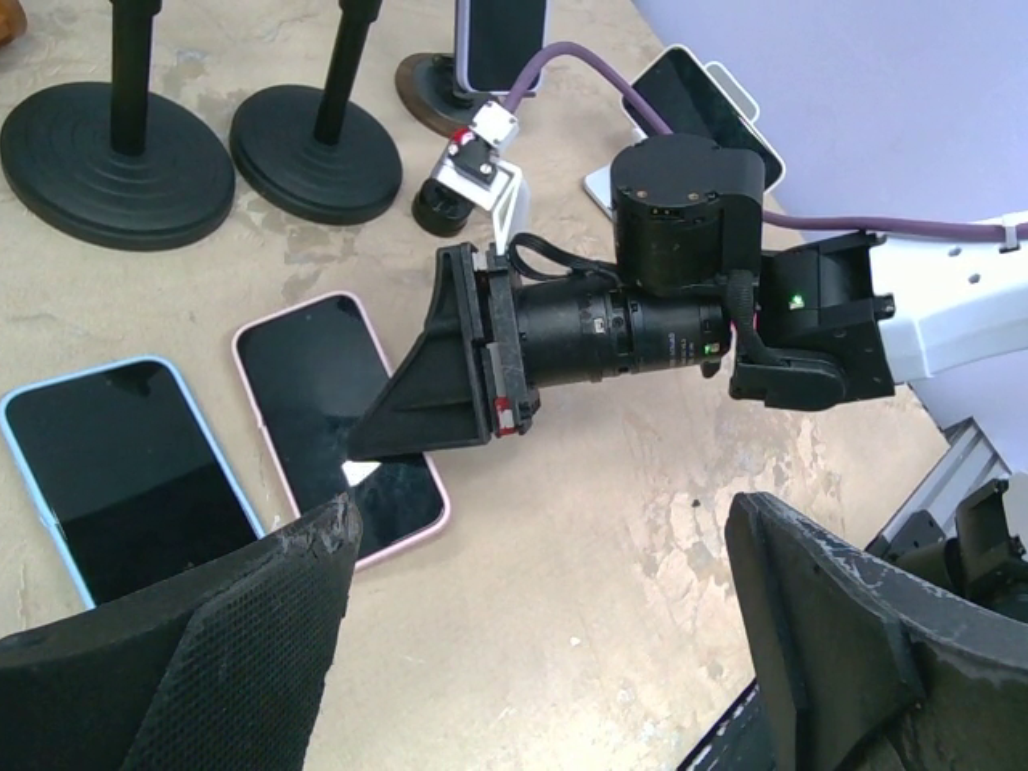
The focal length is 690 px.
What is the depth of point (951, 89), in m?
0.69
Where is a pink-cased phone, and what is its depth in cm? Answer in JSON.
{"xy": [429, 530], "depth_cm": 38.7}
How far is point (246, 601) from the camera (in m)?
0.10
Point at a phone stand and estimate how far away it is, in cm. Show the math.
Position in the image: (116, 167)
Endpoints: (8, 184), (183, 108)
Apparent size = √((183 - 8)² + (184 - 108)²) = 191 px
Physical size ≈ 10.5 cm
Depth = focal length · physical size / apparent size = 690 · 10.5 / 191 = 37.9 cm
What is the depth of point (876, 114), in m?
0.74
